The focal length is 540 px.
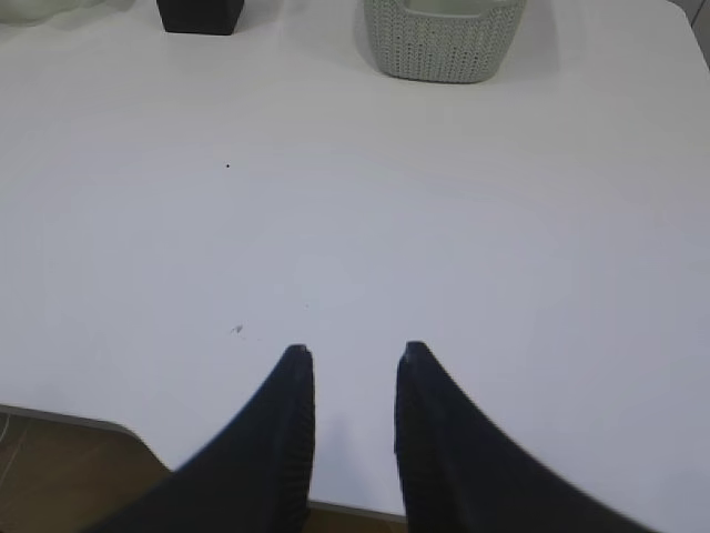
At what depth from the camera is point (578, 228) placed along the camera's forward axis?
1.390 feet

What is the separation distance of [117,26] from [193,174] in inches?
10.08

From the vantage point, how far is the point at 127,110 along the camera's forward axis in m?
0.508

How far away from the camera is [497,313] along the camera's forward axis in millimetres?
377

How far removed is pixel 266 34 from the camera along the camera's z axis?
58.7 centimetres

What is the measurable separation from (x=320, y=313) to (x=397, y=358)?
0.203ft

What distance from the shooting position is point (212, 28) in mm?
580

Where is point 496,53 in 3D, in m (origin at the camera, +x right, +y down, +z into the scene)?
(0.130, -0.178, 0.510)

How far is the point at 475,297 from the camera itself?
385 mm

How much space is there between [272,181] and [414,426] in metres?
0.376

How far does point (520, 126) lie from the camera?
49.7cm

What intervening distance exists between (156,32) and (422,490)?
60.8 cm

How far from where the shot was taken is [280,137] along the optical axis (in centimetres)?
48.7

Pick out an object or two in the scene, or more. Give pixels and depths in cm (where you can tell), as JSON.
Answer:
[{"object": "basket", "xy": [445, 40], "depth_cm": 48.8}, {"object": "pen holder", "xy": [200, 14]}]

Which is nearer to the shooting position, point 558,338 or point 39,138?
point 558,338

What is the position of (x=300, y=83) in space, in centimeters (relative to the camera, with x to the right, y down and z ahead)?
(-5.6, -15.8, 53.5)

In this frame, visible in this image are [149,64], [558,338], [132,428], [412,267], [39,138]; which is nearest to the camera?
[132,428]

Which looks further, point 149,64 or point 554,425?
point 149,64
